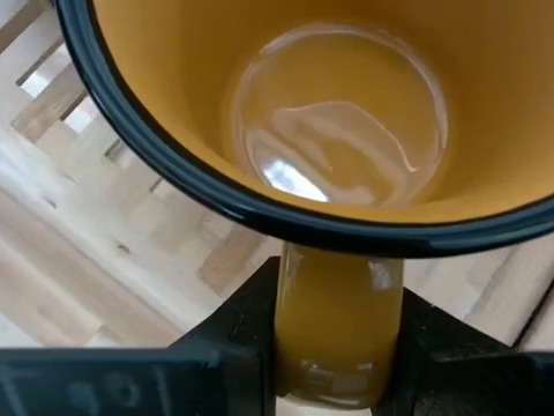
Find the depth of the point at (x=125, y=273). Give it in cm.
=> 31.5
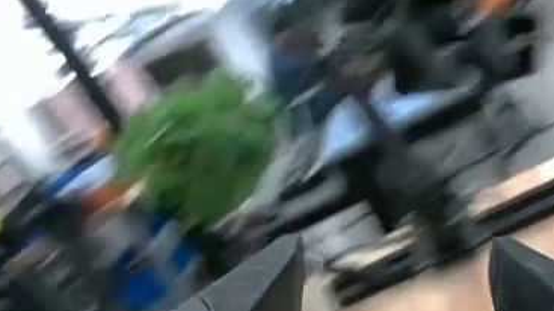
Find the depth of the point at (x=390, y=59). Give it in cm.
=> 43.0
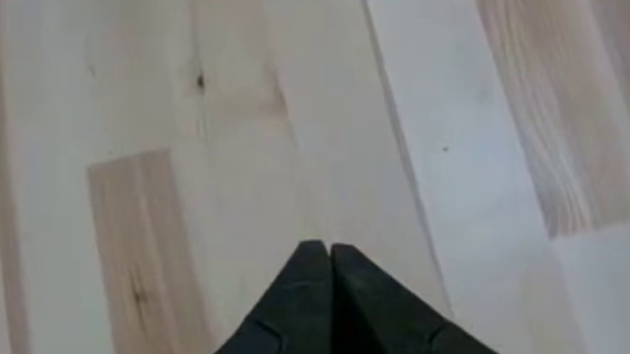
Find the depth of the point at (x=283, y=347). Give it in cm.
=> 6.8
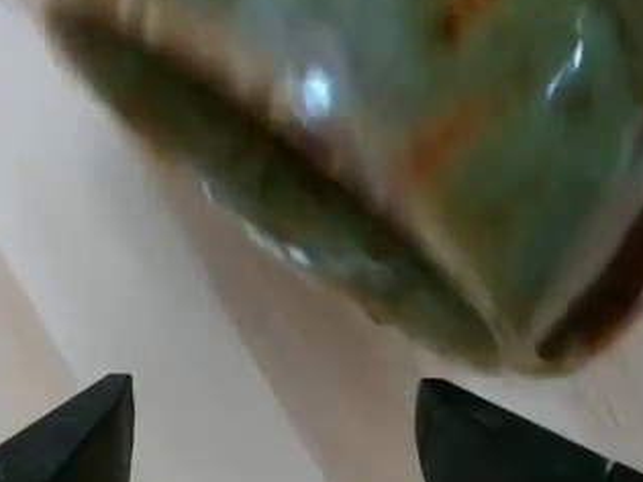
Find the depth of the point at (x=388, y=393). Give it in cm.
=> 16.0
